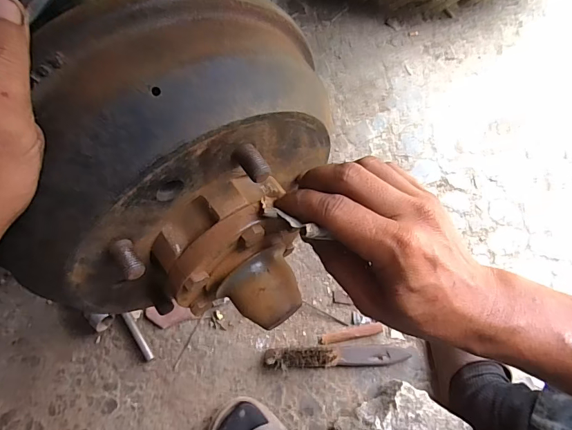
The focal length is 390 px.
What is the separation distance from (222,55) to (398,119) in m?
0.656

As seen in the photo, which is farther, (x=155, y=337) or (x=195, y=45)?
(x=155, y=337)

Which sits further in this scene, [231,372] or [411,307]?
[231,372]

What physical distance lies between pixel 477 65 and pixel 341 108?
1.041 ft

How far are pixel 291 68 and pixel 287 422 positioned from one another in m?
0.561

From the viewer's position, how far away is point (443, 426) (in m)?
0.527

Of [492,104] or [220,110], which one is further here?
[492,104]

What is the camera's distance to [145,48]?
7.79 inches

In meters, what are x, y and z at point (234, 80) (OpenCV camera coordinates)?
(-0.028, -0.074, 0.214)

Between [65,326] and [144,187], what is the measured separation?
57.5 cm

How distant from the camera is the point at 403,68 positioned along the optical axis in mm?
840

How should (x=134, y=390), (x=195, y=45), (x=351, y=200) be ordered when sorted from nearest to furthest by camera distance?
(x=195, y=45) < (x=351, y=200) < (x=134, y=390)

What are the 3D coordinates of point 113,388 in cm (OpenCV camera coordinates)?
(-27.7, 28.0, 64.0)

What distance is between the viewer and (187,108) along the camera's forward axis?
0.669 feet

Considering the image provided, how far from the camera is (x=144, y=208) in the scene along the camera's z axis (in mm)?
230

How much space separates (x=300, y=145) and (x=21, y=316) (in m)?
0.647

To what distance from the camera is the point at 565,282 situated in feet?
2.210

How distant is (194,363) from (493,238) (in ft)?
1.885

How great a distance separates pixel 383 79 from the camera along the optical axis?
0.831 metres

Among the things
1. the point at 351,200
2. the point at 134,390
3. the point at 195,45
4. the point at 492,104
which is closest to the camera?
the point at 195,45

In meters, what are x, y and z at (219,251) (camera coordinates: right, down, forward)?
(-0.043, 0.024, 0.251)

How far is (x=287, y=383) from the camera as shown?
2.100ft

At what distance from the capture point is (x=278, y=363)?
0.610m
